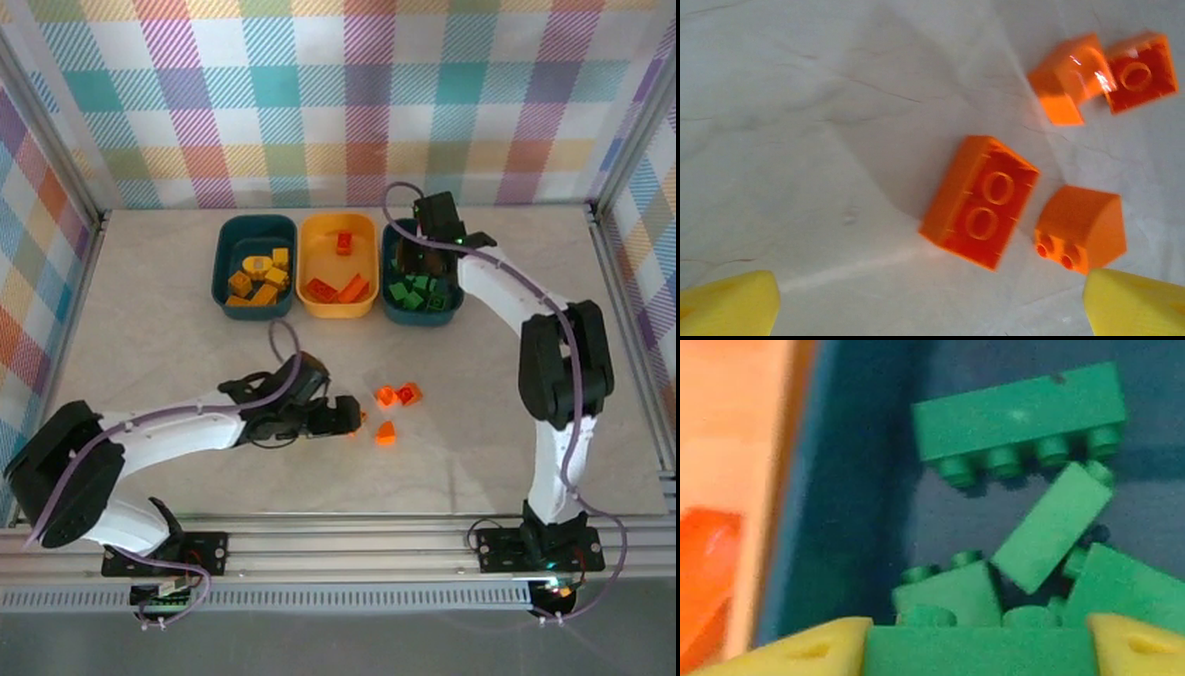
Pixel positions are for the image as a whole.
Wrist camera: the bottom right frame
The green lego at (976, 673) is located 1.5cm from the end effector's fingertips.
